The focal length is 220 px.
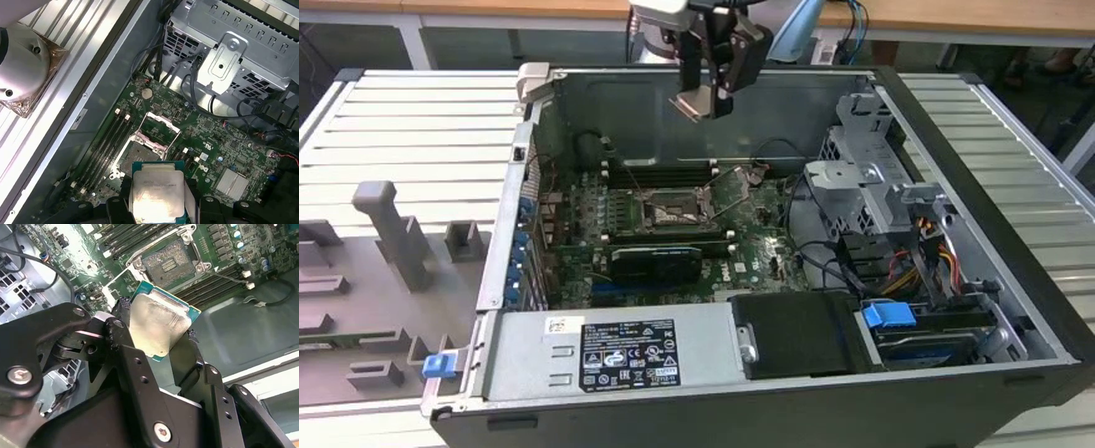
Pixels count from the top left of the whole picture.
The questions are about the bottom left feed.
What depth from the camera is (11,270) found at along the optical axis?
0.31 m

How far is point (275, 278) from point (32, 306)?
35.6 centimetres

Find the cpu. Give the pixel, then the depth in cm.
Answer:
[159, 321], 14.5 cm

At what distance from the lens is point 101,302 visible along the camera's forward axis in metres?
0.33

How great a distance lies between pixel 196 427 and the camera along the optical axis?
0.263 feet

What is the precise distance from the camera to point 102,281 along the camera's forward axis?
1.033ft

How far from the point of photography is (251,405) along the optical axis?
103 mm

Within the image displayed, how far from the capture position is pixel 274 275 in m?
0.31

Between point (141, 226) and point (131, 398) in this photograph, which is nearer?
point (131, 398)

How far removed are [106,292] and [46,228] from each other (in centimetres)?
11.3

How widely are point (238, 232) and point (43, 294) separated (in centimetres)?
29.2

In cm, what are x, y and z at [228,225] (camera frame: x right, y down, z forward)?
(9.9, -13.8, 27.4)

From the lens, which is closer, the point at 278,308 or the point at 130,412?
the point at 130,412

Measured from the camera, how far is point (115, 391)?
7.6 cm

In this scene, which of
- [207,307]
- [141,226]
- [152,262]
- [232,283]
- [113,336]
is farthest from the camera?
[207,307]

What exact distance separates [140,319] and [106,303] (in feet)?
0.67

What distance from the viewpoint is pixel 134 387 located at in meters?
0.07

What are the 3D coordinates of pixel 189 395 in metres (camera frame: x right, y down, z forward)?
(0.021, 0.031, 0.114)
